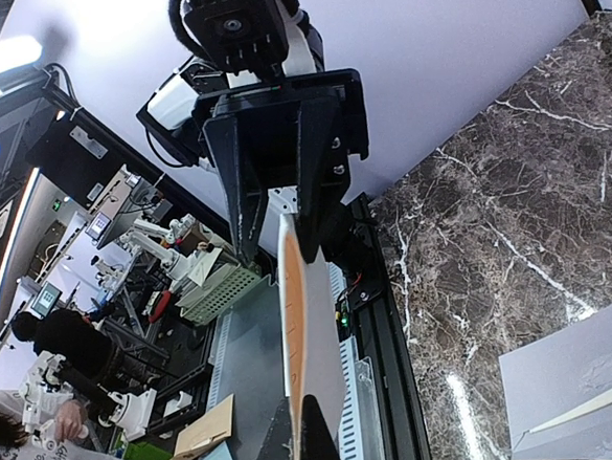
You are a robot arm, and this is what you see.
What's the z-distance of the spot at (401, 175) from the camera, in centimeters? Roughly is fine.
77 cm
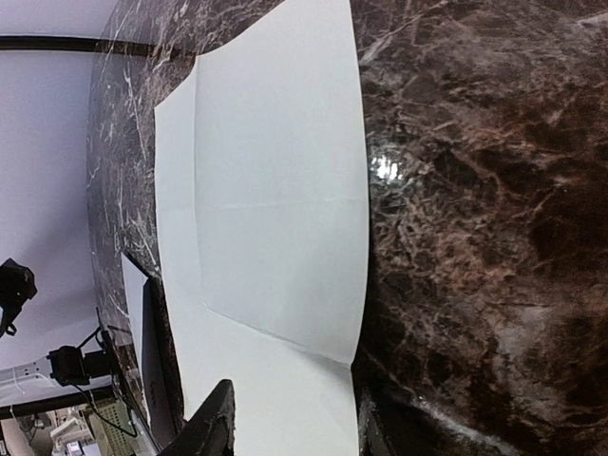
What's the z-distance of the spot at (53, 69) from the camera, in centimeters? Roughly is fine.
60 cm
